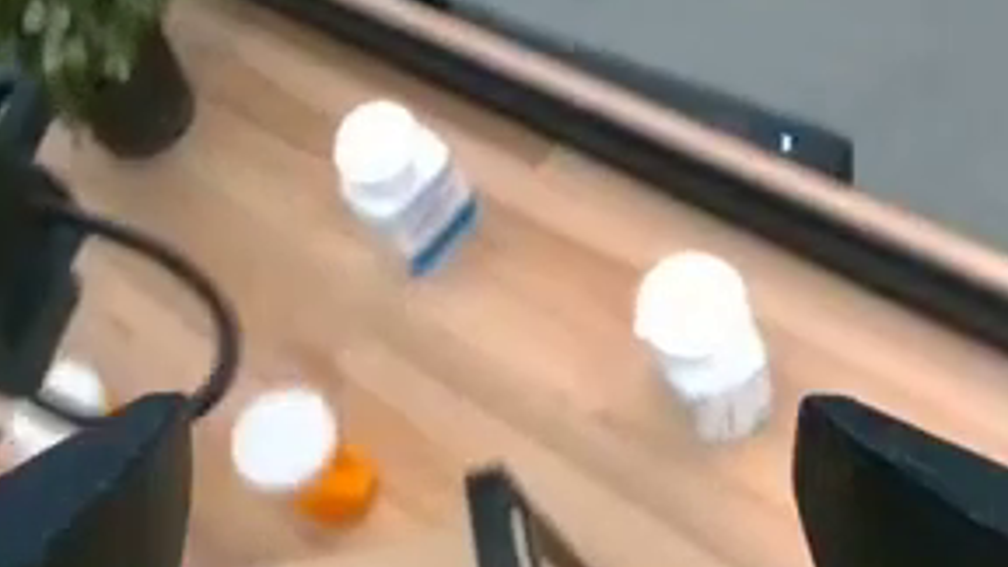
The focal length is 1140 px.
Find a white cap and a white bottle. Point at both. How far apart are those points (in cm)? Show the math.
White cap: pixel (285, 425), depth ≈ 47.1 cm
White bottle: pixel (411, 197), depth ≈ 51.8 cm
Difference across the image ≈ 10.9 cm
Depth difference = 51.8 - 47.1 = 4.7 cm
Distance = sqrt(difference across the image^2 + depth difference^2) = sqrt(10.9^2 + 4.7^2) = 11.9 cm
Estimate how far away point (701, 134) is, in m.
0.538
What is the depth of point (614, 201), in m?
0.549
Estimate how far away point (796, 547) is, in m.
0.444
